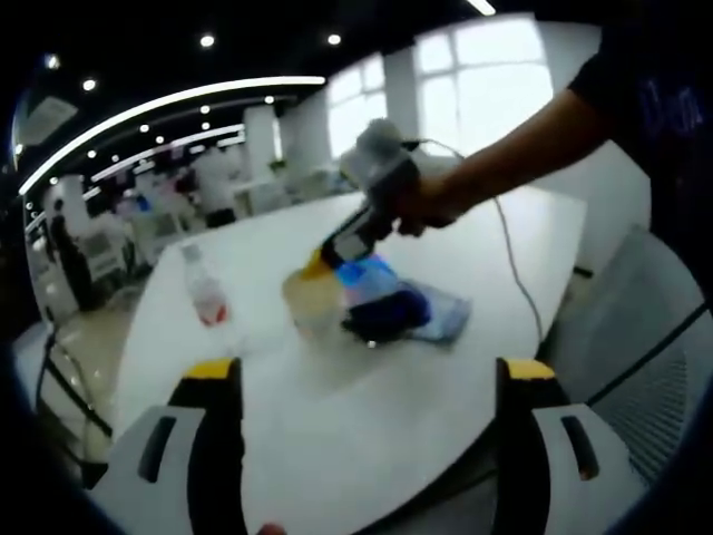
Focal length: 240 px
The distance between the lens and the white table at <368, 424> is 21 cm.
The distance between the lens and the blue plastic packet at <392, 310> is 35 cm.
The distance between the lens and pixel <310, 385> is 26 cm.
The distance between the lens and the cream paper cup at <314, 299> is 25 cm.
The distance between the lens and pixel <481, 194> is 23 cm.
The distance between the lens and pixel <420, 128> is 277 cm.
The range from the camera to pixel <487, 363> is 26 cm.
